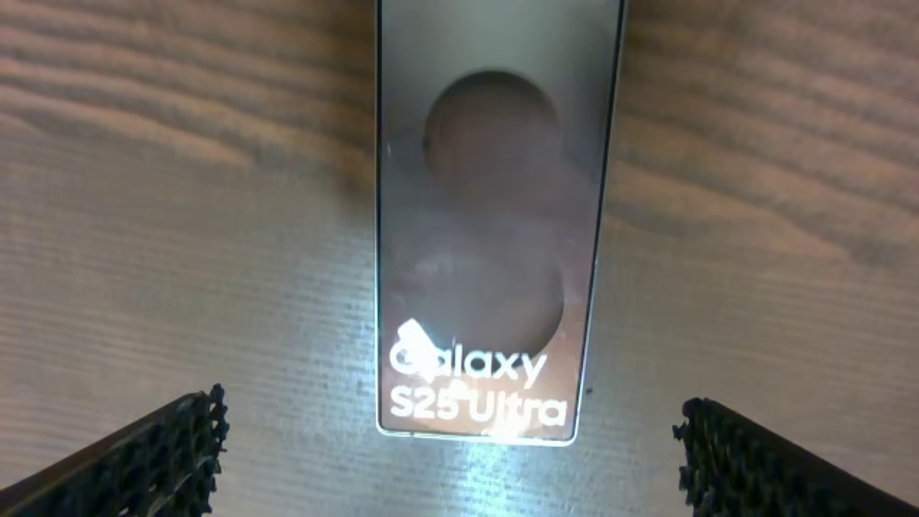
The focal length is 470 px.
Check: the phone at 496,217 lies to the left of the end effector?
no
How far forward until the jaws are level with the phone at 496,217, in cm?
Looks like 7.9 cm.
